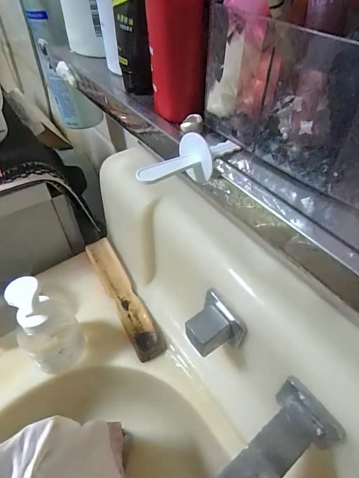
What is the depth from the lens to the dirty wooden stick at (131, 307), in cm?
48.7
